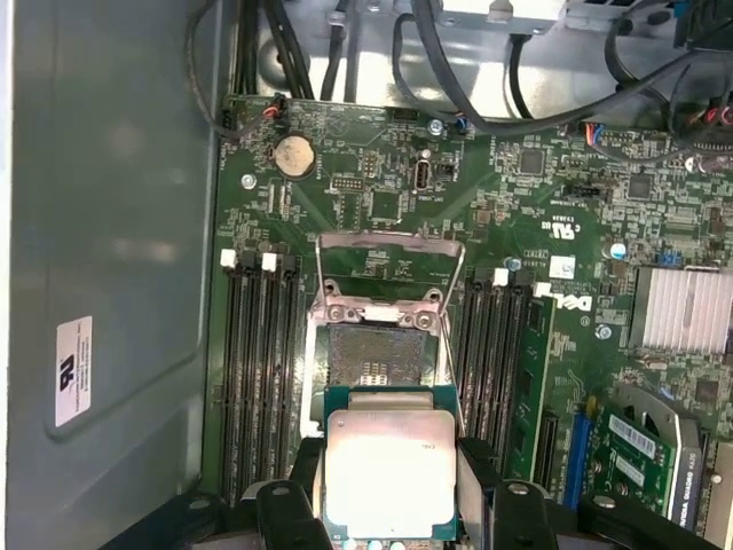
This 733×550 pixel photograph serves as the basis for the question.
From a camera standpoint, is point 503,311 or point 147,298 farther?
point 503,311

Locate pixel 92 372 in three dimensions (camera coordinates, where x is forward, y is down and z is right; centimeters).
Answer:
(14.4, 2.9, -8.7)

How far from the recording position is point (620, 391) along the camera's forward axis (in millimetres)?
218

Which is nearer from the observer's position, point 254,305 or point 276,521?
point 276,521

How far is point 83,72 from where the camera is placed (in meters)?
0.123

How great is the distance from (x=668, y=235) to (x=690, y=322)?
1.84 inches

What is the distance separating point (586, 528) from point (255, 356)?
180mm

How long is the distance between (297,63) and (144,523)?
0.223 m

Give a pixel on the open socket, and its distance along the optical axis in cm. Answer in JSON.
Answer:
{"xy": [372, 359], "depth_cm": 24.3}

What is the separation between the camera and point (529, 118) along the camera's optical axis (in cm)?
23.8

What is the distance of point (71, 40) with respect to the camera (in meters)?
0.117

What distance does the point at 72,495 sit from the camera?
138mm

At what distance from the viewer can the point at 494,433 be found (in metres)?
0.248

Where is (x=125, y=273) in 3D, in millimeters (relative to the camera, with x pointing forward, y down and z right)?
(158, -3, -84)

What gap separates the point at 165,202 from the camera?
0.606 feet

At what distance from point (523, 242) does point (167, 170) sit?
0.176 m

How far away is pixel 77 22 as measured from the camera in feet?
0.391
